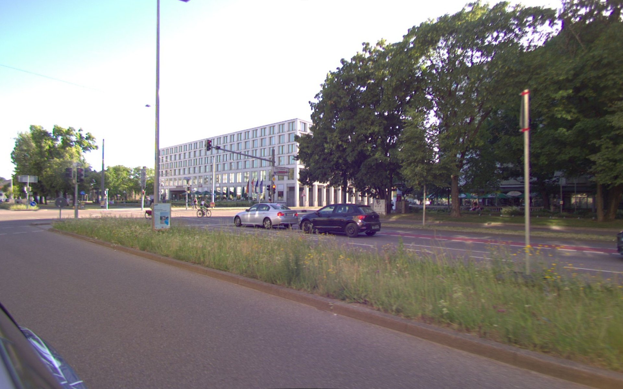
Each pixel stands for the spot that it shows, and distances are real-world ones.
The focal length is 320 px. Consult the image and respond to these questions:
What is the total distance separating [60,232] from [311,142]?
20.8 m

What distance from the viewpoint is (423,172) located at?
773 inches

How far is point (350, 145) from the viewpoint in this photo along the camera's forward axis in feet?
84.9

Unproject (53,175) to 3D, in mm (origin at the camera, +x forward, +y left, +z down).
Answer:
(59459, 46437, -3138)

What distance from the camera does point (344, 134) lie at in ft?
83.9

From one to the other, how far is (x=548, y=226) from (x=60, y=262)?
24122 mm

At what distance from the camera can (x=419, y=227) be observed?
64.9 ft

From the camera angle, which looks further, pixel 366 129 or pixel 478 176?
pixel 478 176

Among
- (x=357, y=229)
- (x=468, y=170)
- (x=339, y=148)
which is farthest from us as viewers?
(x=468, y=170)

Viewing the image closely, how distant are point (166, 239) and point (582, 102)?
72.1ft

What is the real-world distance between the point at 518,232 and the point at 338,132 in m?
13.9

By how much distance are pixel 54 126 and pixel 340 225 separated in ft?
249

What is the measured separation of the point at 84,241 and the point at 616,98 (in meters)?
25.9

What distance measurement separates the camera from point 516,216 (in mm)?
26675

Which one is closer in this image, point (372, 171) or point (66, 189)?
point (372, 171)

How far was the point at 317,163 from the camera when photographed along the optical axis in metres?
29.7

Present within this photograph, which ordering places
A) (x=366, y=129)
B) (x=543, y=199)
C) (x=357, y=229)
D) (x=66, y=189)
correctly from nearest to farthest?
(x=357, y=229) < (x=366, y=129) < (x=543, y=199) < (x=66, y=189)

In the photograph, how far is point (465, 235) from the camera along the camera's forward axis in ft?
51.4

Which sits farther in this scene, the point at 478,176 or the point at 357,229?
the point at 478,176

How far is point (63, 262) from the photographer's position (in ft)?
24.8

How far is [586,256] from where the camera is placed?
29.4 ft

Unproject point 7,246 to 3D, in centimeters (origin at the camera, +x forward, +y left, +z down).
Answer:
(1019, 941, 163)

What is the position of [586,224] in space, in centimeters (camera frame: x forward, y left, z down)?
(1942, -1679, 181)
